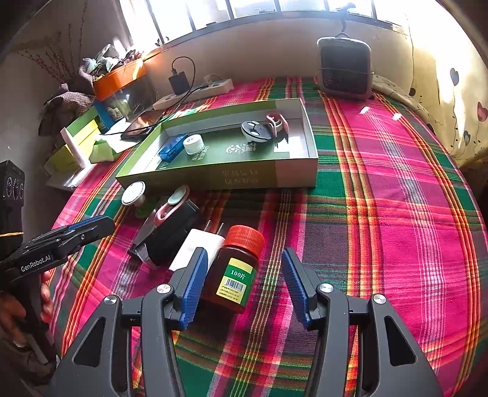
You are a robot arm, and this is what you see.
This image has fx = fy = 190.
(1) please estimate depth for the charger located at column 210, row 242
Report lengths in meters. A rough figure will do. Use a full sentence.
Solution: Along the camera's viewing axis, the charger located at column 210, row 242 is 0.14 m out.
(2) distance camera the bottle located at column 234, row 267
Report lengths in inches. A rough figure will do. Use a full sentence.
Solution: The distance from the camera to the bottle located at column 234, row 267 is 4 in.
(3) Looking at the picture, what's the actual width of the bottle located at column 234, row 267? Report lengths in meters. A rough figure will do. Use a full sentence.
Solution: A gripper closing on the bottle located at column 234, row 267 needs an opening of about 0.03 m.
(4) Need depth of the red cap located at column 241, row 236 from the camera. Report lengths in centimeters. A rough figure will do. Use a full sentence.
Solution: The red cap located at column 241, row 236 has a depth from the camera of 12 cm.
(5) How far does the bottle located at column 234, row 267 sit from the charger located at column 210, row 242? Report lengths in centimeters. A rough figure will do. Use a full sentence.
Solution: The bottle located at column 234, row 267 lies at a distance from the charger located at column 210, row 242 of about 4 cm.
